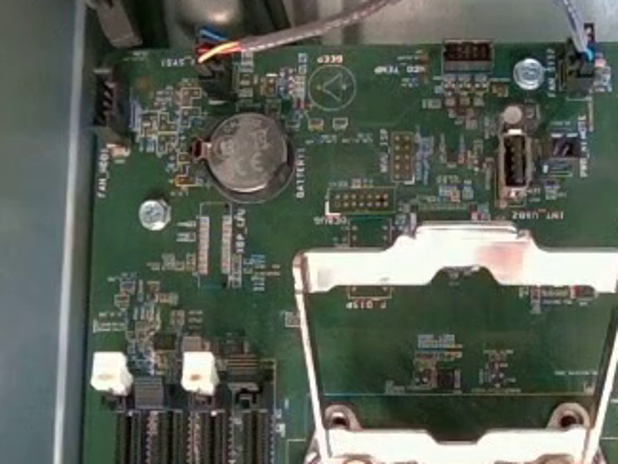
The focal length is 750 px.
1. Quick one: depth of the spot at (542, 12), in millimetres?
It's 210 mm away.
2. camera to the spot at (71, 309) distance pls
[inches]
The camera is 7.5 in from the spot at (71, 309).
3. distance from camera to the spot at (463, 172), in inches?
Its depth is about 7.4 in.
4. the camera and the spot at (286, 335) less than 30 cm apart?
Yep
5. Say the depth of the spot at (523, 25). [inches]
The depth is 8.3 in.
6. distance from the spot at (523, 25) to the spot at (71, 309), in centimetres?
Estimated: 14.1 cm.
